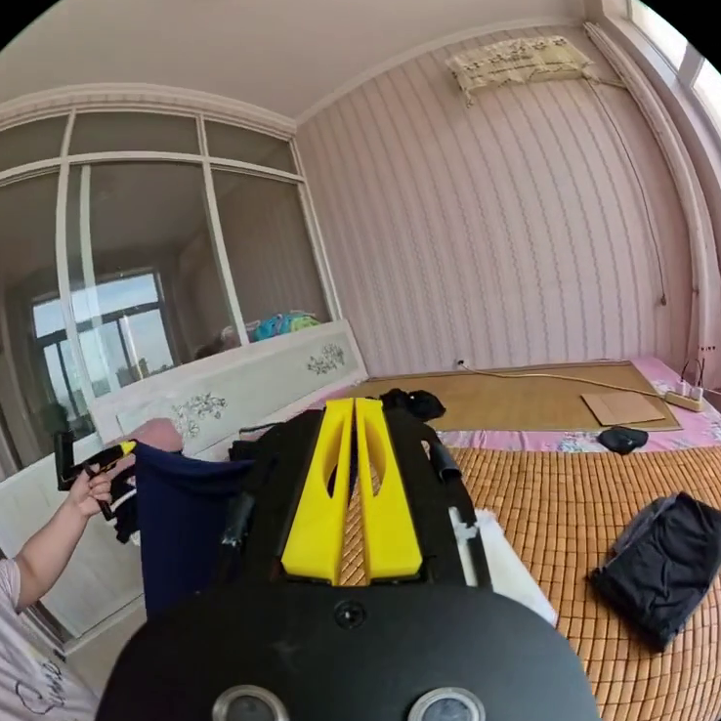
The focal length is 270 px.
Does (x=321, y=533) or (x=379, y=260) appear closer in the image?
(x=321, y=533)

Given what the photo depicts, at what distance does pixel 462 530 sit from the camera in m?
0.060

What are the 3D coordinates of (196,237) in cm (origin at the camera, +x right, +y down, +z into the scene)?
(-103.1, -81.8, 150.2)

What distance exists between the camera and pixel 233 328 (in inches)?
63.56

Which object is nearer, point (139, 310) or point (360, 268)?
point (139, 310)

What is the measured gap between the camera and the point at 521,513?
1.745 feet

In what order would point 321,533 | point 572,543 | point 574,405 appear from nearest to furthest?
point 321,533 < point 572,543 < point 574,405

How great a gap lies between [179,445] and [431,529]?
0.983 m

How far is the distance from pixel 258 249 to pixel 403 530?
7.137ft

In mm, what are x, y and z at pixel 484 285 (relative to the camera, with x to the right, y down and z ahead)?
(819, -512, 1712)

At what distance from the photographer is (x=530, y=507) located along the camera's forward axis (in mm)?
539

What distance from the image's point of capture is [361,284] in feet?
7.212

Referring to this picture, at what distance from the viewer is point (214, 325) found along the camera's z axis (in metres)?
1.577

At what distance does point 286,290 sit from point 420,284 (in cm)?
102.1

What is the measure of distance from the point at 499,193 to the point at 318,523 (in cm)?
201.8

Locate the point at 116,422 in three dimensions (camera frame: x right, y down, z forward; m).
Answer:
(-1.092, 0.239, 0.910)

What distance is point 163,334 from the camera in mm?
1326

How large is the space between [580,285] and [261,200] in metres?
2.309

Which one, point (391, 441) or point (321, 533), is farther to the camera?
point (391, 441)

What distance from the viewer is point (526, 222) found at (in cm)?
144.4

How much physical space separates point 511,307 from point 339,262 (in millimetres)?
1379

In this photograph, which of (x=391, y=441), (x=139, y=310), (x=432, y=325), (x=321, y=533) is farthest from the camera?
(x=432, y=325)

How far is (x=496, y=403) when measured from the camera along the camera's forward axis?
3.918ft
